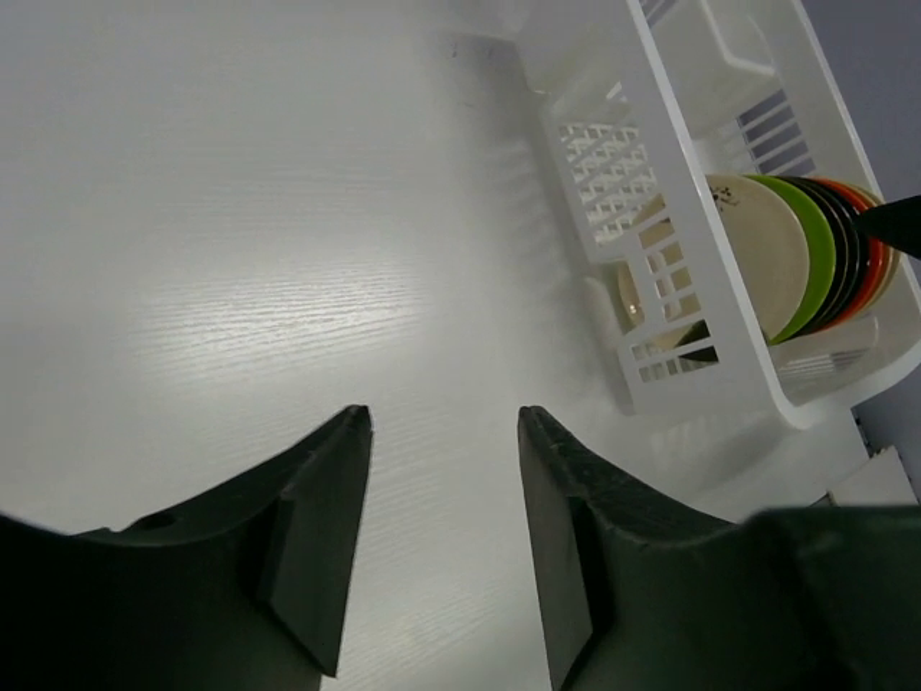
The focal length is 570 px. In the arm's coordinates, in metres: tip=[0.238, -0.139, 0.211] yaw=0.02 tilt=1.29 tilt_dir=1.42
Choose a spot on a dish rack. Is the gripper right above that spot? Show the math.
Dish rack: pixel (656, 118)
Going straight down, the gripper lands at: (268, 492)
Error right in the image ≈ 0.201 m
Error up in the image ≈ 0.248 m
Image right, in the arm's axes = (cos(yaw), sin(yaw)) = (cos(0.02), sin(0.02)) = (1.000, 0.020)
Image up, in the arm's axes = (-sin(yaw), cos(yaw)) = (-0.020, 1.000)
Move = error right · image right + error up · image up = 0.201 · (1.000, 0.020) + 0.248 · (-0.020, 1.000) = (0.196, 0.252) m
Goal = tip + move = (0.238, -0.139) + (0.196, 0.252) = (0.434, 0.113) m
Distance to move = √(0.196² + 0.252²) = 0.319 m
Lined up (within 0.02 m)? 0.319 ≥ 0.02, so no
